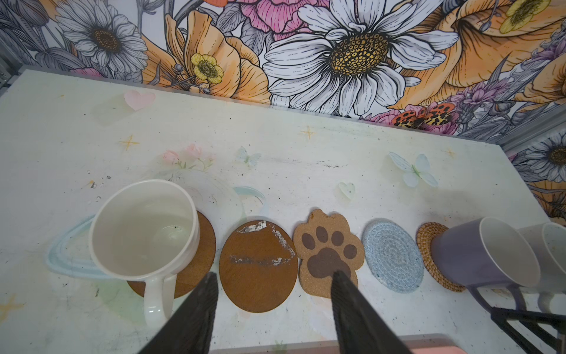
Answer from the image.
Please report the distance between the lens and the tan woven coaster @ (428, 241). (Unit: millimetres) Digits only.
354
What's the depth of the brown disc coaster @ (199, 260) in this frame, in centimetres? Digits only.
25.6
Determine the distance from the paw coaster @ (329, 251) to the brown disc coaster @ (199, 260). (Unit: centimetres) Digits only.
18.7
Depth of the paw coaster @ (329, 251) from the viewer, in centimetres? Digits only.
30.4
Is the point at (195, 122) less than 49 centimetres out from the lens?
Yes
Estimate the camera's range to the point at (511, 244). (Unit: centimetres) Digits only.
29.8
